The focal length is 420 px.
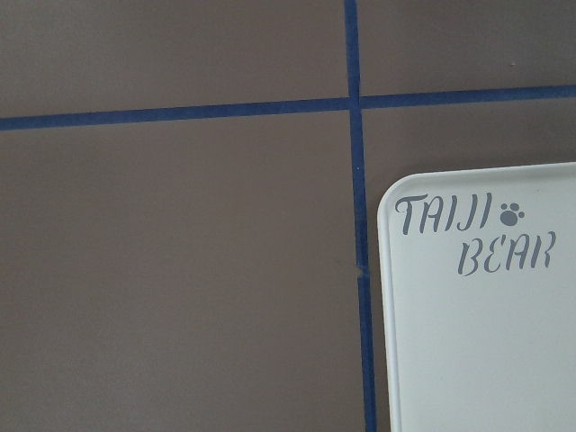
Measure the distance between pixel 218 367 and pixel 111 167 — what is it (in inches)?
7.28

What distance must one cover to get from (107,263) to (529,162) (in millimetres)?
351

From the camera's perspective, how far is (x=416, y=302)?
0.340 m

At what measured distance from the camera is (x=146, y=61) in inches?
13.05

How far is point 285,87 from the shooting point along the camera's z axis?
0.333 m

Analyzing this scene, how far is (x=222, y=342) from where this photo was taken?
0.345 meters

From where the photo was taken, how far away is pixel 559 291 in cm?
34.1

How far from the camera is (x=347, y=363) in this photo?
0.346 meters

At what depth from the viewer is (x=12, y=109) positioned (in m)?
0.333

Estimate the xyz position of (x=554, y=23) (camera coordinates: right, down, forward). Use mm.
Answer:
(212, -155, 331)

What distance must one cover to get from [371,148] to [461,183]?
77mm

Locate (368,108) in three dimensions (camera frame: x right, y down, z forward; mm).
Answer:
(64, -88, 334)

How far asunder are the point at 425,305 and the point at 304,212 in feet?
0.406

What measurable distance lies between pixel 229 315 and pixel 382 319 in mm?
125

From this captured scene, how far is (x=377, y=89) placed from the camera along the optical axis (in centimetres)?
33.3

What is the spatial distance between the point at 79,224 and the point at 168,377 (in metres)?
0.145

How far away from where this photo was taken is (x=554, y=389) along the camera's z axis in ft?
1.130

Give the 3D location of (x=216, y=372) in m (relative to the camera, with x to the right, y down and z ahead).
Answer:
(-0.060, 0.127, 0.346)
